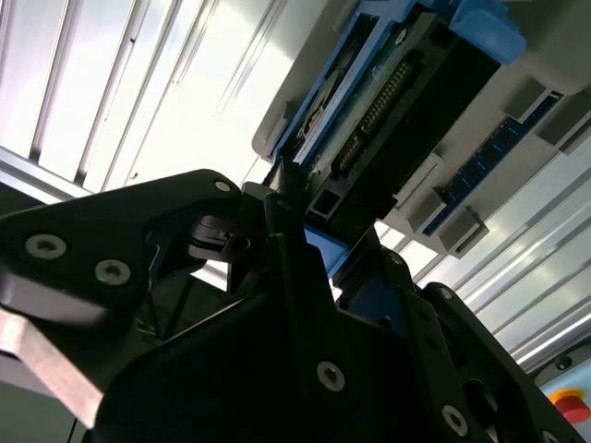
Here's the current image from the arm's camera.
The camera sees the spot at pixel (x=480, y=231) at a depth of 11.8 inches.
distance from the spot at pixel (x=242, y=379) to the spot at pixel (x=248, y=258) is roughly 2.0 inches
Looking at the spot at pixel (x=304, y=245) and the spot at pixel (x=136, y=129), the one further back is the spot at pixel (x=136, y=129).
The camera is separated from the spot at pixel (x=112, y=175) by 12.7 inches.
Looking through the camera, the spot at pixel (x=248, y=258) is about 4.4 inches away.
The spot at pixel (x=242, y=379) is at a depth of 2.5 inches.
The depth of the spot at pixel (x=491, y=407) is 3.4 inches.
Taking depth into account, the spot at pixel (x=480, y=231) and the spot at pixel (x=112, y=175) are 12.5 inches apart.
